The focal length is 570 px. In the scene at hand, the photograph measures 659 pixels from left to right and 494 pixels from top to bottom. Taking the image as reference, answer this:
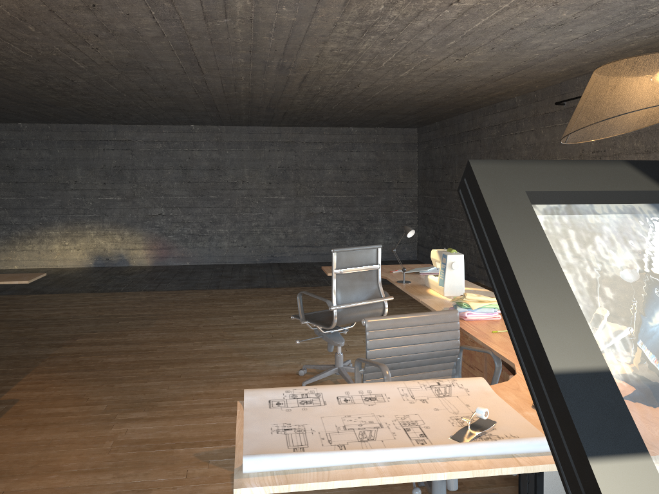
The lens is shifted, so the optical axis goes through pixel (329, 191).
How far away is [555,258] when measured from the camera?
221 mm

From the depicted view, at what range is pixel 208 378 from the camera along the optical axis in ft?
13.8

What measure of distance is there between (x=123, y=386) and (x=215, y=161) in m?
6.90

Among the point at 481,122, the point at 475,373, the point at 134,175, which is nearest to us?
the point at 475,373

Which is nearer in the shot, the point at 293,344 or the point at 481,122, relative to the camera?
the point at 293,344

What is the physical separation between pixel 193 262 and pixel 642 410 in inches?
530

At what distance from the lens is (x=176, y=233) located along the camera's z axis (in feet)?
34.6

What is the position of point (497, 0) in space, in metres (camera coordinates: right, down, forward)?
(0.98, -1.11, 3.32)

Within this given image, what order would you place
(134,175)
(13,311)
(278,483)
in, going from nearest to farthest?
(278,483)
(13,311)
(134,175)

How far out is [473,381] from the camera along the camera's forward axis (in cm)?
200

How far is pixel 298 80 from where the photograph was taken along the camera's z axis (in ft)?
19.4

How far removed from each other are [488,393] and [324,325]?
2.03 metres

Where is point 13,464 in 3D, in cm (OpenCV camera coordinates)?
(-164, 141, 294)

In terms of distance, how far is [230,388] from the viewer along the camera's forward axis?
158 inches

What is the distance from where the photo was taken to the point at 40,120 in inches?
380

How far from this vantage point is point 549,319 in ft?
0.66

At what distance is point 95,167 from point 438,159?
617cm

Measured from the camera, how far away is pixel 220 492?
2.67m

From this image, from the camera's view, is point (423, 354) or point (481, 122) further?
point (481, 122)

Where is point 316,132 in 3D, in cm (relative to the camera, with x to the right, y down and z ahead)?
(-25, -113, 1089)

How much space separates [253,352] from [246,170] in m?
6.17

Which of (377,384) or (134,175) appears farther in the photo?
(134,175)

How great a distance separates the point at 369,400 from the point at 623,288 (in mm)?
17837
